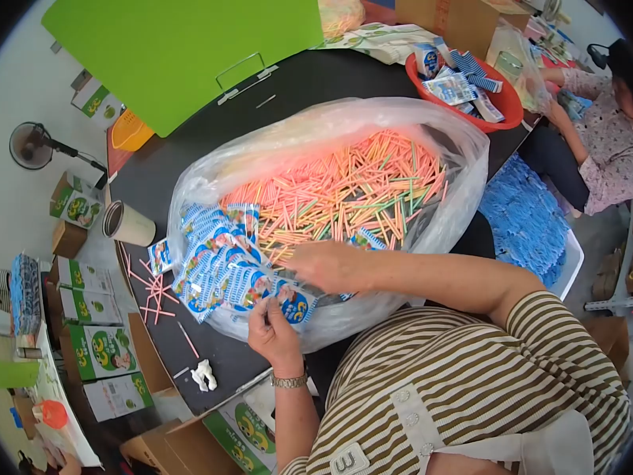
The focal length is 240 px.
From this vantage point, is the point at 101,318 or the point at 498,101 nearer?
the point at 498,101

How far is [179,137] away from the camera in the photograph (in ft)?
1.973

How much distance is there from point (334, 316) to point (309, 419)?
172 mm

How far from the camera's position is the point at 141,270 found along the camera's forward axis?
18.87 inches

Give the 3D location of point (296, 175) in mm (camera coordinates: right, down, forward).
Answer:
(-38, -117, 448)

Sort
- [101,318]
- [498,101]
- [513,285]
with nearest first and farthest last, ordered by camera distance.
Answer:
[513,285] → [498,101] → [101,318]

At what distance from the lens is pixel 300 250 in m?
0.322

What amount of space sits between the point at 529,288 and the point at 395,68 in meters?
0.632

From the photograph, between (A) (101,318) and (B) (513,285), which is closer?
(B) (513,285)

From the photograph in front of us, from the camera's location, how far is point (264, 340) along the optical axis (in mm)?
307

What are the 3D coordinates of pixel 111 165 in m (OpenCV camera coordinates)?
(-0.775, -0.283, 0.645)

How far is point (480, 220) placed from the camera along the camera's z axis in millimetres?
470

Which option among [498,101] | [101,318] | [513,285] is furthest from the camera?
[101,318]

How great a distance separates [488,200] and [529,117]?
1.035 ft

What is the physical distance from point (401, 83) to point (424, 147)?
274 millimetres

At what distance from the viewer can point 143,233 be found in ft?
1.513

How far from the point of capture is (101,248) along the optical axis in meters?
1.355

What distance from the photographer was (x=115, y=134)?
0.573m

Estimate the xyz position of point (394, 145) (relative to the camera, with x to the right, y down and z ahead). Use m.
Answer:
(0.155, -0.183, 0.439)

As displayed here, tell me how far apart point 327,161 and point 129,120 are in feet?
2.534

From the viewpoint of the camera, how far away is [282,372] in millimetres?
313

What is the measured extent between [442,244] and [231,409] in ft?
2.722
